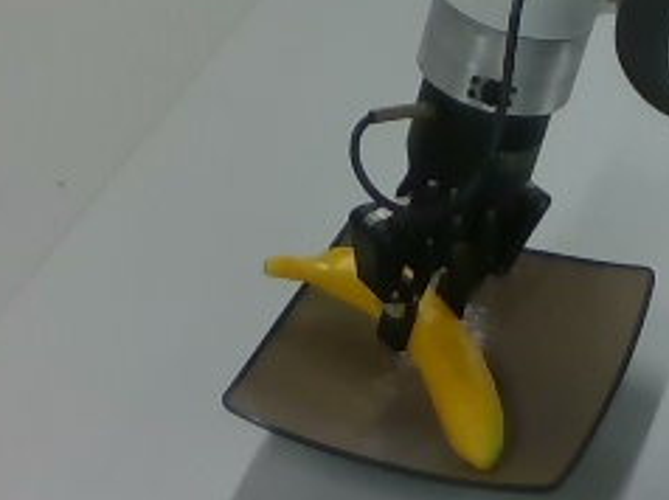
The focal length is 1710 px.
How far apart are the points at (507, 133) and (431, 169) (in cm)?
4.9
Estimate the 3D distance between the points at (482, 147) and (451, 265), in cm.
12.7
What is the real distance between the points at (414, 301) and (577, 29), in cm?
19.7
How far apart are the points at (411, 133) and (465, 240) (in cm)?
7.8
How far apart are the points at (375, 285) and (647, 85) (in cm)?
23.4
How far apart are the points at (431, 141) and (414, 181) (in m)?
0.028
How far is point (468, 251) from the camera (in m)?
1.007
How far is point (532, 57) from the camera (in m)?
0.886
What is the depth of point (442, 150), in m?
0.931
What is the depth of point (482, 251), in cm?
99.8
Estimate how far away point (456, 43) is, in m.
0.894
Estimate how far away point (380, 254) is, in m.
0.951
